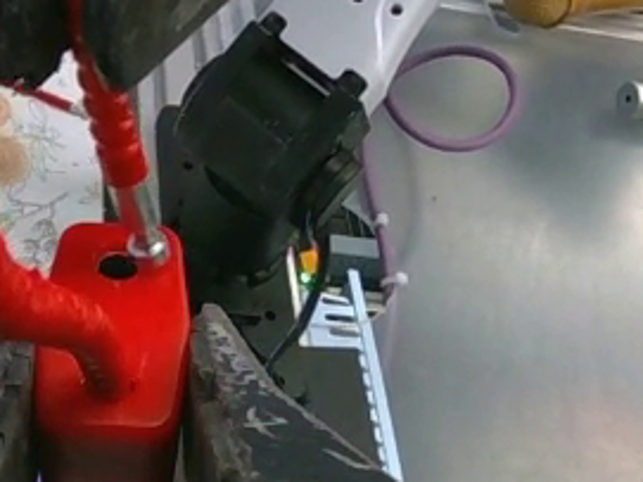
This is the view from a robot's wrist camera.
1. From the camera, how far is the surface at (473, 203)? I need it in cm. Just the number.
69.2
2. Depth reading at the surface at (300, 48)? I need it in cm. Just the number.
47.4
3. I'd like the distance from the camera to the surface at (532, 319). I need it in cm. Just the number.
64.8
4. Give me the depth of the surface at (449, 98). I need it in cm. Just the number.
74.9
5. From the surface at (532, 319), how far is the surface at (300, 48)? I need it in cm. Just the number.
25.7
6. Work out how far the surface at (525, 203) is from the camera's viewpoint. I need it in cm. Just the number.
71.0
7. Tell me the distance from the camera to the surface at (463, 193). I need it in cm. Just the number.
69.4
